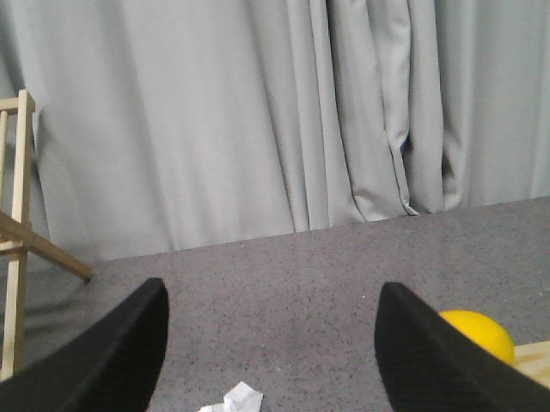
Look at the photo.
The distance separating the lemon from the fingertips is 27.7 centimetres.
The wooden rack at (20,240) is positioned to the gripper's left.
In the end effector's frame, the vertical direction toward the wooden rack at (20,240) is down.
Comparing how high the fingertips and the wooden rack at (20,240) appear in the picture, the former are lower.
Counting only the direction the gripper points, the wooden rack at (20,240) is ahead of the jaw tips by 28.5 centimetres.
